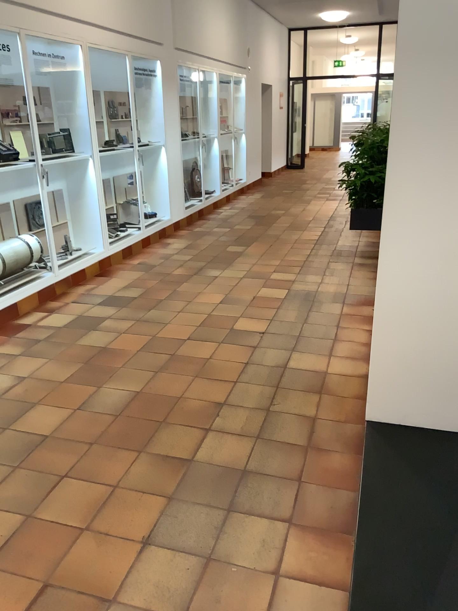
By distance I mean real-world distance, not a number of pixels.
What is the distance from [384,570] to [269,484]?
0.56 meters

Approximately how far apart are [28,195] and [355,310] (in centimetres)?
302

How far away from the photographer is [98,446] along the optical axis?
2406 millimetres

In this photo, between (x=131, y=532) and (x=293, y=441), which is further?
(x=293, y=441)

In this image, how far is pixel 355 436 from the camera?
2457 millimetres

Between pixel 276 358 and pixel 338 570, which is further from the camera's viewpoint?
pixel 276 358

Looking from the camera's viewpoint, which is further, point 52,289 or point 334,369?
point 52,289

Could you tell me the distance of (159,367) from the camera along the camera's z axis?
3.14m

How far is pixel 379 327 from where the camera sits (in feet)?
7.89

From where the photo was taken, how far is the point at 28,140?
433 centimetres

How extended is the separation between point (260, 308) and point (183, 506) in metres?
2.20

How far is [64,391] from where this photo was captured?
2.90 meters

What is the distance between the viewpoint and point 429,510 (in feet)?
6.49

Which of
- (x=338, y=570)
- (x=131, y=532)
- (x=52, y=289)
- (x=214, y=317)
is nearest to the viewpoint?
(x=338, y=570)

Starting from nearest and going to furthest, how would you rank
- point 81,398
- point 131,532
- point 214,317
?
point 131,532 < point 81,398 < point 214,317

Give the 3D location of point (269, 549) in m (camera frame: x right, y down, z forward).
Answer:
(0.15, 0.90, 1.82)

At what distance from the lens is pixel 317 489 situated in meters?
2.11

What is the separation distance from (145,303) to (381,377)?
2276mm

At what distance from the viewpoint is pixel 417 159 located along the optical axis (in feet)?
6.95

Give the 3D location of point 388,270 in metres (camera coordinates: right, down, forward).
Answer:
(0.73, -0.13, 2.29)

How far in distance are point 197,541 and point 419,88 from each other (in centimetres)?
194

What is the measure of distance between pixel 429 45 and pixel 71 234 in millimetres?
3819

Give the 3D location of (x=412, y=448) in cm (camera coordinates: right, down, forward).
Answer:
(85, 69, 235)
